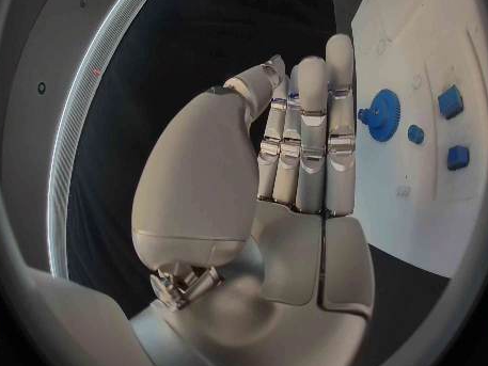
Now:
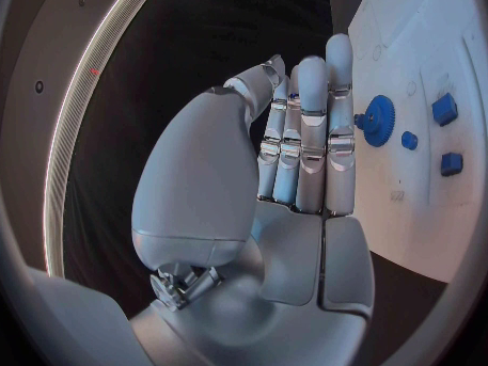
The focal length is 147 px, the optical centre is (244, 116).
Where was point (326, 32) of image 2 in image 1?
[328, 28]
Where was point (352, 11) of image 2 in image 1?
[355, 5]
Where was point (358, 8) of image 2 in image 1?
[361, 2]
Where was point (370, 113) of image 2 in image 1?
[375, 108]
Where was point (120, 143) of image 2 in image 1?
[123, 142]
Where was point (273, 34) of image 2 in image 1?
[276, 30]
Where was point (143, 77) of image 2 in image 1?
[145, 76]
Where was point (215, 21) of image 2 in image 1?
[216, 19]
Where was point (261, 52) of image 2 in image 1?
[263, 48]
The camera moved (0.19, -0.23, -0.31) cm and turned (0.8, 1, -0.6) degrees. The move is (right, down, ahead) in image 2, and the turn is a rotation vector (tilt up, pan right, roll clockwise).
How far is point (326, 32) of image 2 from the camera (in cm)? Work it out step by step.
In image 1: (328, 28)
Lens distortion: too large to triangulate
Depth ≈ 87.4 cm
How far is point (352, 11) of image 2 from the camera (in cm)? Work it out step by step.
In image 1: (355, 5)
Lens distortion: too large to triangulate
Depth ≈ 28.2 cm
